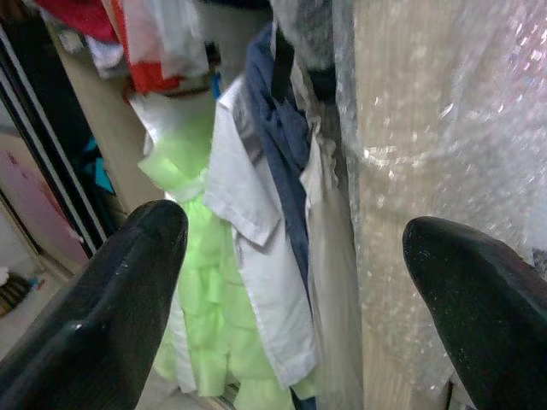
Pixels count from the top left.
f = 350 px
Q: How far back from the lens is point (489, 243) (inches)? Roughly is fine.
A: ~3 in
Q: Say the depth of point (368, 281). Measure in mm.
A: ~251 mm
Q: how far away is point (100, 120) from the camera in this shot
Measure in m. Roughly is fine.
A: ~0.86 m
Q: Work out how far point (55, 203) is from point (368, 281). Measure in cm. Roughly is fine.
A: ~87 cm
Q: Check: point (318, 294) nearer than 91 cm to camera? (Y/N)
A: Y
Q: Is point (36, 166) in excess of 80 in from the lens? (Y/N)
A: N
